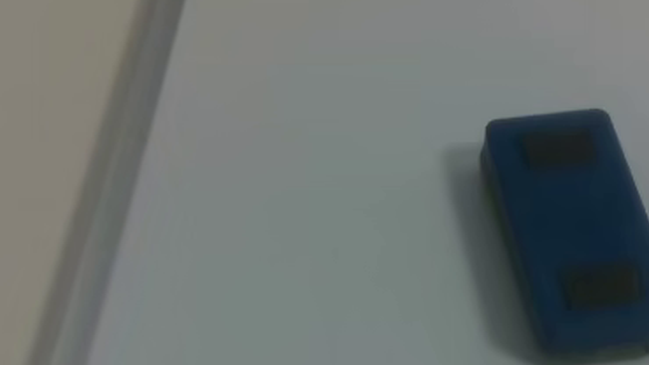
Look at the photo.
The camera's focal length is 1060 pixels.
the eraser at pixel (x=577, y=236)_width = 6 centimetres.
